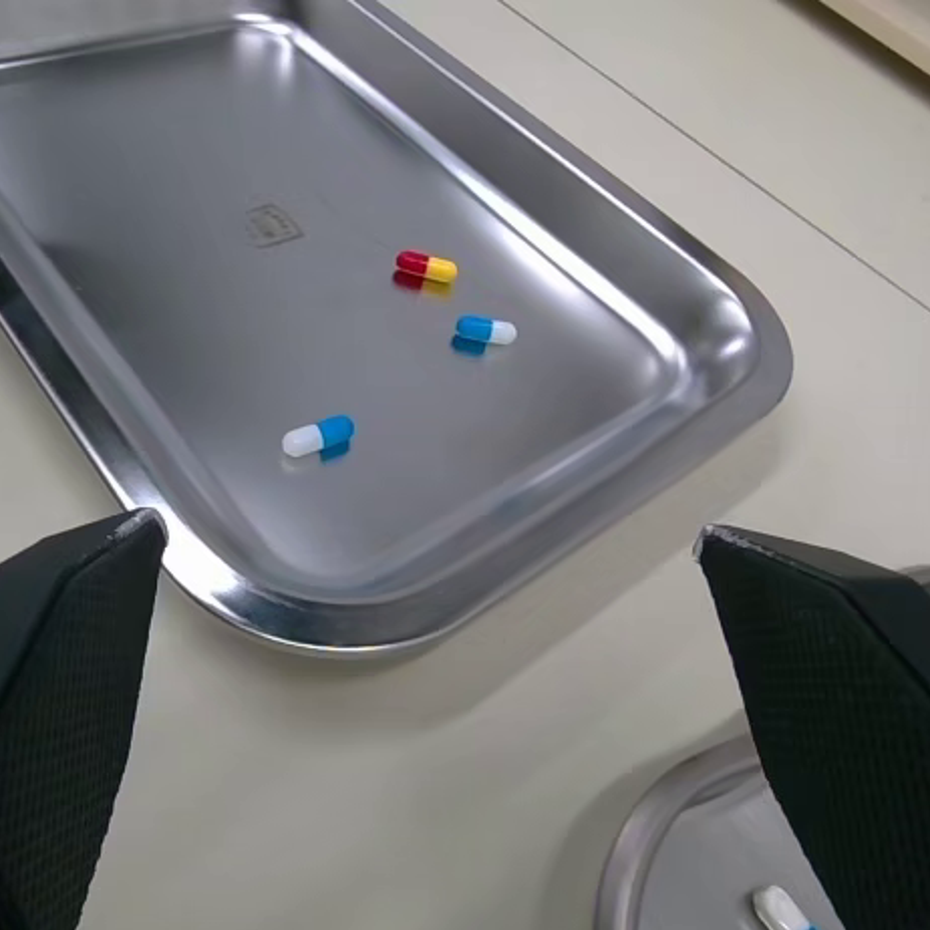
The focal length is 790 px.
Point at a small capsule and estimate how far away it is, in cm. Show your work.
Pixel: (327, 433)
Edges: (283, 448), (353, 424)
Size in pixels = √((353 − 283)² + (448 − 424)²) = 74 px
Actual size ≈ 2.0 cm
Distance from the camera = focal length × actual size ÷ size in pixels = 790 × 2.0 ÷ 74 = 21.4 cm
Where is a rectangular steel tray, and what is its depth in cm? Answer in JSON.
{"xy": [224, 200], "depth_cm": 27.4}
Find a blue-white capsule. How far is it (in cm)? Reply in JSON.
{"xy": [476, 327], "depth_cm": 24.9}
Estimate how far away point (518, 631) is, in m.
0.192
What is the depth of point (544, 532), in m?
0.183
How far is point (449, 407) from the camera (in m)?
0.234
